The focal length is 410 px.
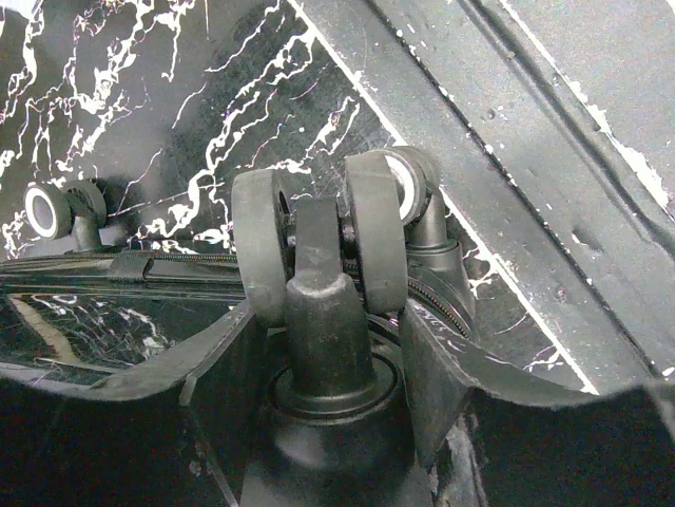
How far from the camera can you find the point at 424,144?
0.298 metres

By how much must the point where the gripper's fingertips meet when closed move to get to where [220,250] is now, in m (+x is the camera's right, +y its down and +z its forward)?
(-0.108, -0.025, 0.233)

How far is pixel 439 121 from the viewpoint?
291 millimetres

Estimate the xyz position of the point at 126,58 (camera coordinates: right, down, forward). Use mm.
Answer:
(-191, -177, 364)

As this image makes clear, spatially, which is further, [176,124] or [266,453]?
[176,124]

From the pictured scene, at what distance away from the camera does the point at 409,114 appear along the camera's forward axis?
297 mm

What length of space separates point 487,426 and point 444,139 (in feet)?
0.848

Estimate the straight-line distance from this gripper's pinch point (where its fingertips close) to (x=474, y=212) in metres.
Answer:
0.187

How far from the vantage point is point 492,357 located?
9.2 centimetres

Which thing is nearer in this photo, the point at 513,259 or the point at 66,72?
the point at 513,259

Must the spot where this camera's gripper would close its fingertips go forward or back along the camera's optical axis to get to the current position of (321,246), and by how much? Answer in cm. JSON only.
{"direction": "back", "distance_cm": 2.2}

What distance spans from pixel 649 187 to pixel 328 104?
221 millimetres

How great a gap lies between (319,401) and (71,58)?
16.90 inches

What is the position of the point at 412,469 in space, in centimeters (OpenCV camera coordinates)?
(2.2, 6.4, 12.3)

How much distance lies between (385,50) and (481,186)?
0.389 ft

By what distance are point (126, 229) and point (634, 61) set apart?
43.9 cm

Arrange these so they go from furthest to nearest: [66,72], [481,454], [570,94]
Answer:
[66,72] → [570,94] → [481,454]

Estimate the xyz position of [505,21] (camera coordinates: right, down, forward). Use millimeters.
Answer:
(105, -148, 256)

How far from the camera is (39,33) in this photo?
0.390 m

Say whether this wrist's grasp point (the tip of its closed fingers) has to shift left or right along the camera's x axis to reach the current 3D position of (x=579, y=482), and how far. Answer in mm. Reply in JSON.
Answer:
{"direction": "right", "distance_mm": 30}

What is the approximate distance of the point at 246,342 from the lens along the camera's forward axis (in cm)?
11.8

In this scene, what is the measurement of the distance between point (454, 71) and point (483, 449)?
266mm

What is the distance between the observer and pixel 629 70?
0.787ft

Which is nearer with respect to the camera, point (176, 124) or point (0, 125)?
point (176, 124)

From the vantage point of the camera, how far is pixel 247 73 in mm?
328

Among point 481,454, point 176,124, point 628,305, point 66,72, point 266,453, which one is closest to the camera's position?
point 481,454

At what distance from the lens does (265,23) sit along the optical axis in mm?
312
